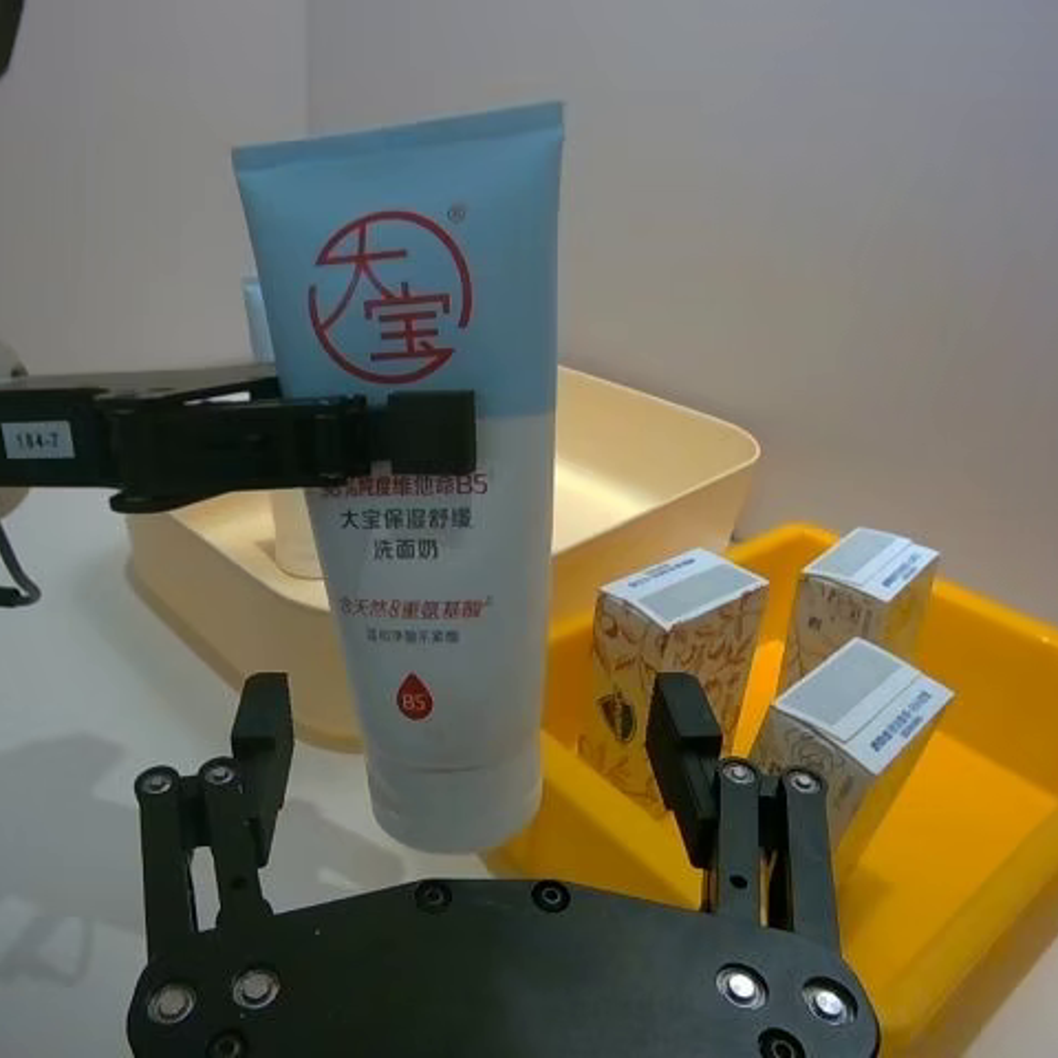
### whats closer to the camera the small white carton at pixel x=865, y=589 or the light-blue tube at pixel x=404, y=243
The light-blue tube.

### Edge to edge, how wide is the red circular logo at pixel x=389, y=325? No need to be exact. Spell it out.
Four centimetres.

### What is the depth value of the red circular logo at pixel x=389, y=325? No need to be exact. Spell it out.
Nineteen centimetres.

